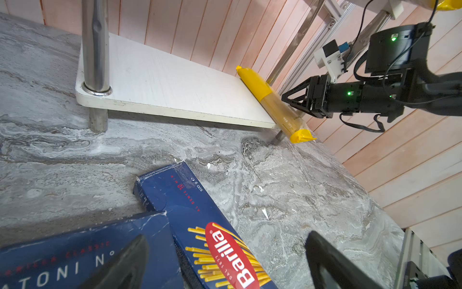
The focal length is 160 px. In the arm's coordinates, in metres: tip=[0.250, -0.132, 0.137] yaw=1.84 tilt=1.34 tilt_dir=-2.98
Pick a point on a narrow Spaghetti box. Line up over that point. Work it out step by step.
Narrow Spaghetti box: at (219, 263)
Going straight down, the gripper lands: below the image
Offset right in the image ≈ 0.036 m
Offset up in the image ≈ 0.017 m
Image right, in the arm's axes = (cos(yaw), sin(yaw)) = (cos(1.84), sin(1.84)) = (-0.266, 0.964)
Image up, in the arm's axes = (-sin(yaw), cos(yaw)) = (-0.964, -0.266)
Move = offset right · image right + offset up · image up = 0.036 · (-0.266, 0.964) + 0.017 · (-0.964, -0.266) = (-0.026, 0.030) m
Target = tip + move = (0.250, -0.132) + (-0.026, 0.030) = (0.224, -0.102) m
Length of the move = √((-0.026)² + 0.030²) = 0.040 m
Lined up already (within 0.02 m)? 0.040 ≥ 0.02, so no
